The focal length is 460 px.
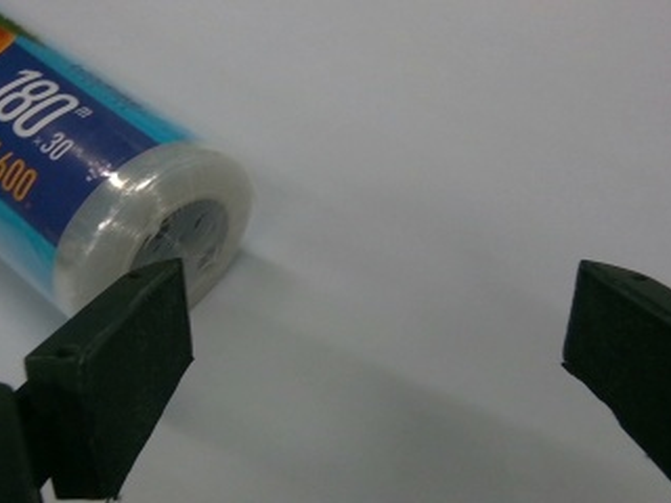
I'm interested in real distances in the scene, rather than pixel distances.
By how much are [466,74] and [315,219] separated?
0.391 ft

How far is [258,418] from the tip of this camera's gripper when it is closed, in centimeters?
5.2

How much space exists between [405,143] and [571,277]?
0.083 m

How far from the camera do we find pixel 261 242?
0.159 metres

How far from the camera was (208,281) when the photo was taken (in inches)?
5.60

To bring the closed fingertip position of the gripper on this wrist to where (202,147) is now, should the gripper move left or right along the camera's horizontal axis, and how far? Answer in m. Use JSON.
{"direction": "left", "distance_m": 0.042}

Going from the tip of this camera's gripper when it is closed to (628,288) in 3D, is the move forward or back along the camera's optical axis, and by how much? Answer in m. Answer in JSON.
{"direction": "back", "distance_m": 0.034}

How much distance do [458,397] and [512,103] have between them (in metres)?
0.146

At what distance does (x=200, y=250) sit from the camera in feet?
0.422

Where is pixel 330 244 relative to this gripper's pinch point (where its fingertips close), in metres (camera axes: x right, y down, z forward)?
(-0.011, -0.009, 0.049)

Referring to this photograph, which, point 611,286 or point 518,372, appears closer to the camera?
point 611,286

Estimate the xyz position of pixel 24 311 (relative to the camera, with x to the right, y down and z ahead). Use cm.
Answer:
(-9.3, 1.8, 13.6)

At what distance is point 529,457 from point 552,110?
0.161m

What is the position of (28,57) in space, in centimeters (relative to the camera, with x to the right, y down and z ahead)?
(-7.5, -4.7, 11.0)

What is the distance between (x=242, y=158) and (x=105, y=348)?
0.127m

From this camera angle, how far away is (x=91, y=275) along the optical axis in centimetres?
9.3

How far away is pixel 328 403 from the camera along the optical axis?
5.14 inches

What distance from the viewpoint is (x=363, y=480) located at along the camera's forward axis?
120 millimetres

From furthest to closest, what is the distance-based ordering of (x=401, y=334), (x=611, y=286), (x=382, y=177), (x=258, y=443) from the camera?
(x=382, y=177) > (x=401, y=334) > (x=258, y=443) > (x=611, y=286)

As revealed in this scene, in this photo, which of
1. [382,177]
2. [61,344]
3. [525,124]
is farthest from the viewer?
[525,124]

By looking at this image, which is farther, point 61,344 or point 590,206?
point 590,206

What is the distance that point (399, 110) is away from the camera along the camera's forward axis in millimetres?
204

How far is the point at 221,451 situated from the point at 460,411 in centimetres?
6.8

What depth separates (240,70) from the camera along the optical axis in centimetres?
20.8

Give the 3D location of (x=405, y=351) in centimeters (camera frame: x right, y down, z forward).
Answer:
(2.2, 3.1, 14.2)

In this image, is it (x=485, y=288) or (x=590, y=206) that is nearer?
(x=485, y=288)

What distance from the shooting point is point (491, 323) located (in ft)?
0.493
